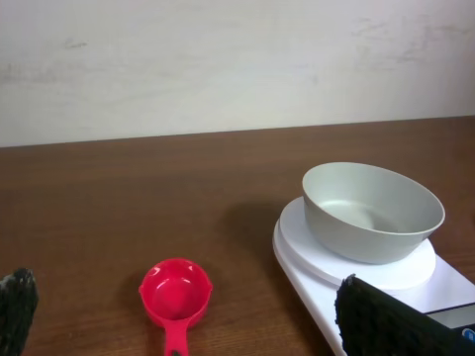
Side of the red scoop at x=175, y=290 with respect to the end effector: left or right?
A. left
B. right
A

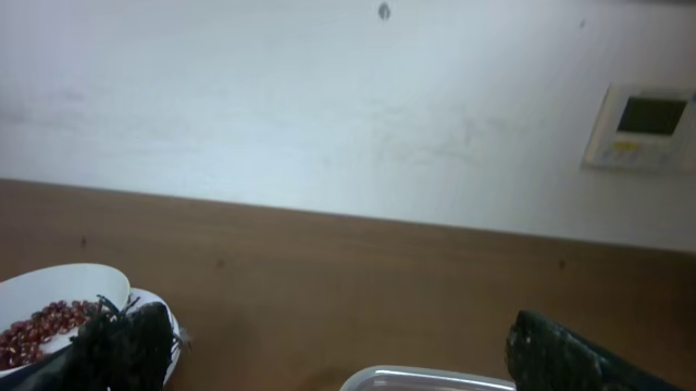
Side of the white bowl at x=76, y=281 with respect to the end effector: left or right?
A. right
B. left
B

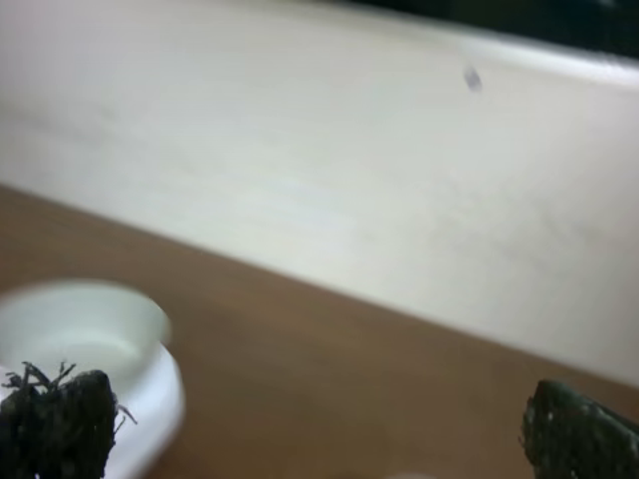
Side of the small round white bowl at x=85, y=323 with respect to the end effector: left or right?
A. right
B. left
B

